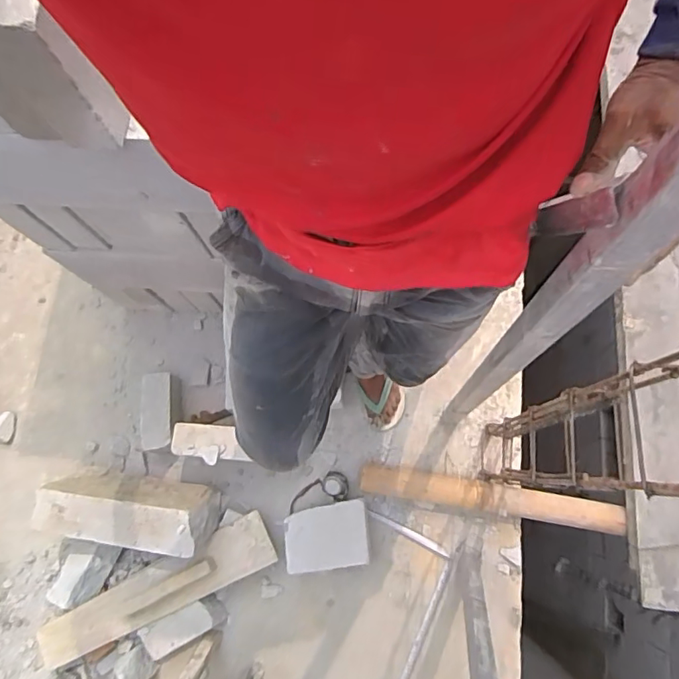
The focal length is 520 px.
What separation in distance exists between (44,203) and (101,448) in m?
0.675

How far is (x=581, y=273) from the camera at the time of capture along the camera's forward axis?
1.370 ft

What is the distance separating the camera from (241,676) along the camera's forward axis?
1.184 metres

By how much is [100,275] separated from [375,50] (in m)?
1.086

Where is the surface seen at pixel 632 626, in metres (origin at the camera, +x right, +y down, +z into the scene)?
(1.149, 1.123, 2.018)

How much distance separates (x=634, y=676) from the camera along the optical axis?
6.466 feet

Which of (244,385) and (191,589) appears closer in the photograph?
(244,385)

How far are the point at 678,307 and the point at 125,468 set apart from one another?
4.634 feet

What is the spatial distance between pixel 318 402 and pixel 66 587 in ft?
2.909

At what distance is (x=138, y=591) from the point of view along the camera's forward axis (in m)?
1.175

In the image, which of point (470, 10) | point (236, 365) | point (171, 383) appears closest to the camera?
point (470, 10)

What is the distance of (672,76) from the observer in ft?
1.279

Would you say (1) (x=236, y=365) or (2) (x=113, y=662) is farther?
(2) (x=113, y=662)

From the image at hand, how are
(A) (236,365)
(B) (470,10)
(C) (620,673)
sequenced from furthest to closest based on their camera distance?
(C) (620,673)
(A) (236,365)
(B) (470,10)

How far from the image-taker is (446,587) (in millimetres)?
1204

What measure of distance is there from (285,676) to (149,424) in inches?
25.87

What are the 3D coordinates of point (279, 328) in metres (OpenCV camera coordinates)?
(-0.073, -0.013, 0.638)

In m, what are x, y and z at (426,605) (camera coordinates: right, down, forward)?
(0.201, 0.614, 1.200)

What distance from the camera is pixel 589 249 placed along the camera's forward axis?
15.75 inches

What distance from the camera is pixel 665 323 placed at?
1.246 meters

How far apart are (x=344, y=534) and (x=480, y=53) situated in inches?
42.67

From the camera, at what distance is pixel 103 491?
3.888ft

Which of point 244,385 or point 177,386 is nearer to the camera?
point 244,385
